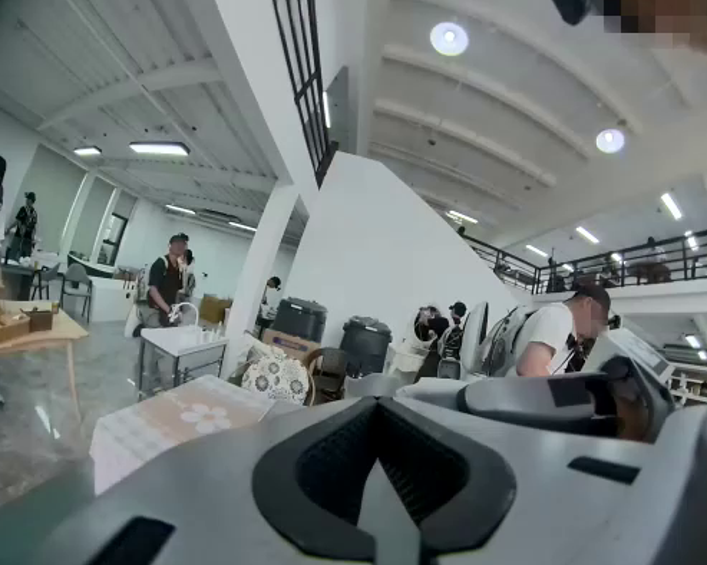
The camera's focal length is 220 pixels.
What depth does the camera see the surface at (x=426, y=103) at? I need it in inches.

Approximately 165.7 in.

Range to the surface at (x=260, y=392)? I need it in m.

That's 1.140 m.

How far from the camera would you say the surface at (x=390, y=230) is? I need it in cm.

The depth is 335.0 cm.

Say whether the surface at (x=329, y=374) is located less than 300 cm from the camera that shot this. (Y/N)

Y

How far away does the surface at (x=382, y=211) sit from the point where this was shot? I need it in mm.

I'd say 3392 mm.

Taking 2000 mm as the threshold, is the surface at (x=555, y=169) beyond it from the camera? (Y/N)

Y

